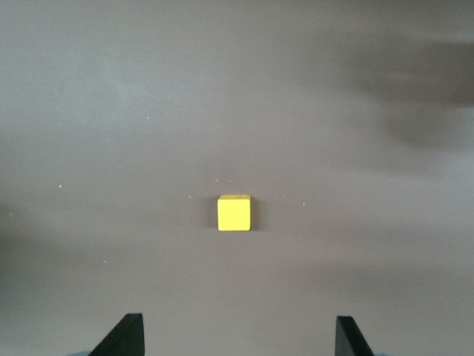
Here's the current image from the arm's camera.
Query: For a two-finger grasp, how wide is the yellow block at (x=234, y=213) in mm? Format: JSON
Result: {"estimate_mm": 54}
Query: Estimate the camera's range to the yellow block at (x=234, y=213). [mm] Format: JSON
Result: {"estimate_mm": 508}
